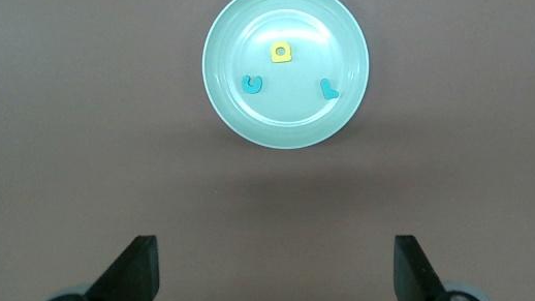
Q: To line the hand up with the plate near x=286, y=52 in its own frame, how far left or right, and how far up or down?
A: left by 1.0 cm; up by 8.2 cm
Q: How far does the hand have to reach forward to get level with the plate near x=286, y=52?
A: 33.5 cm
